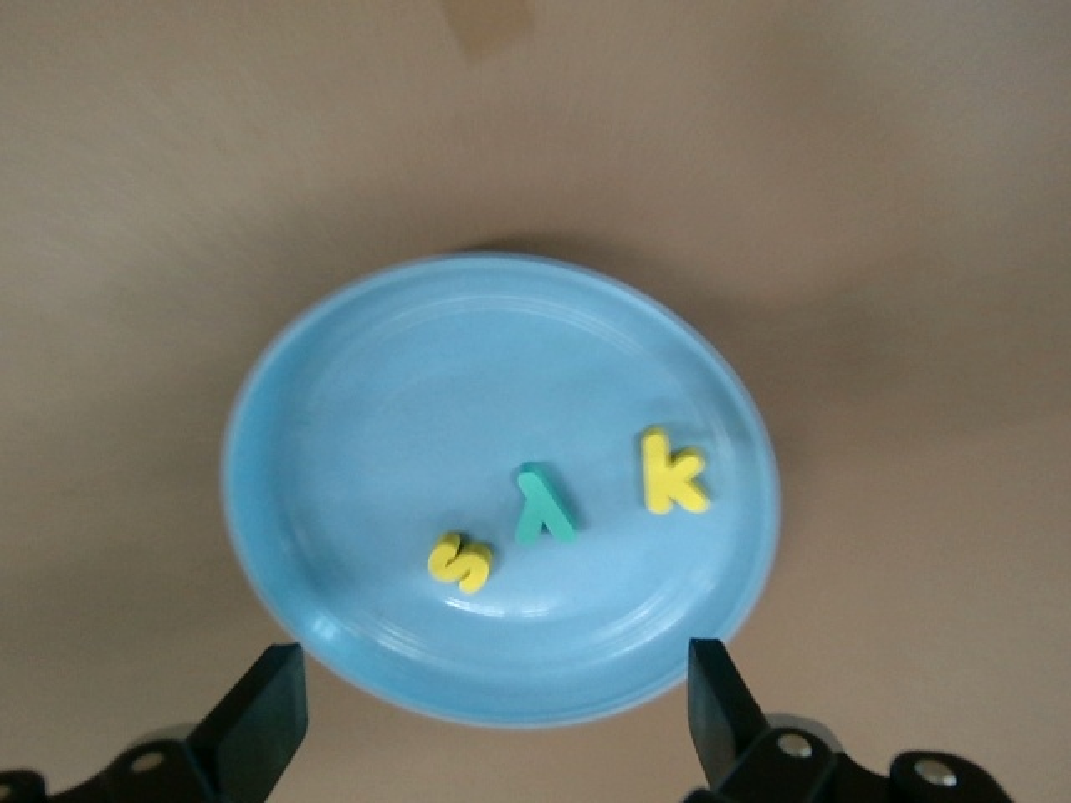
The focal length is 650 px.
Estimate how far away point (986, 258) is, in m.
0.21
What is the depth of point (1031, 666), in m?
0.28
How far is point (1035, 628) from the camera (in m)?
0.27
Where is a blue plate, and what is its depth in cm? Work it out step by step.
Pixel: (370, 402)
Opposite edges: (223, 491), (778, 491)
Span in pixels = 778 - 223 = 555 px
Physical span ≈ 19.7 cm
Distance = focal length × physical span / span in pixels = 650 × 19.7 / 555 = 23.1 cm
